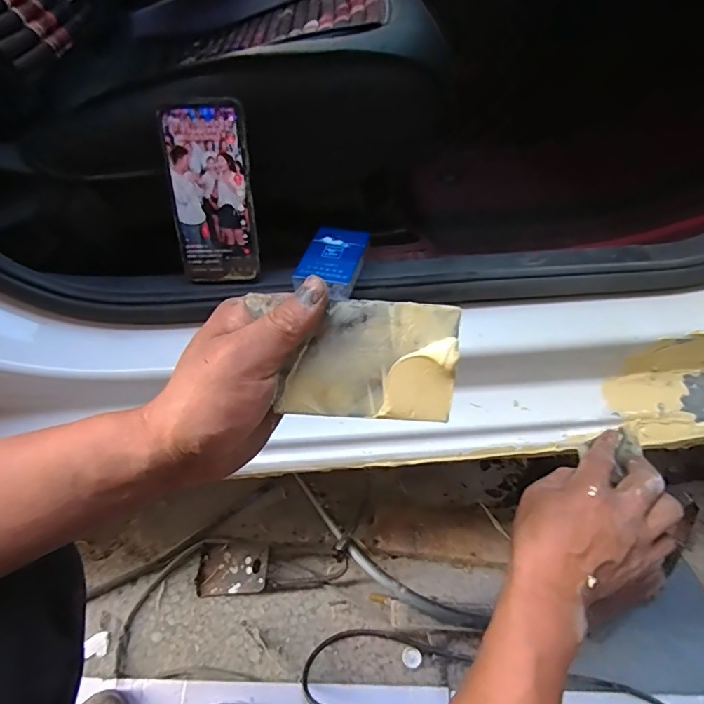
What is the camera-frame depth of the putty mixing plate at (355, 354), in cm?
28.5
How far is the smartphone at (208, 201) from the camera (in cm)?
43.4
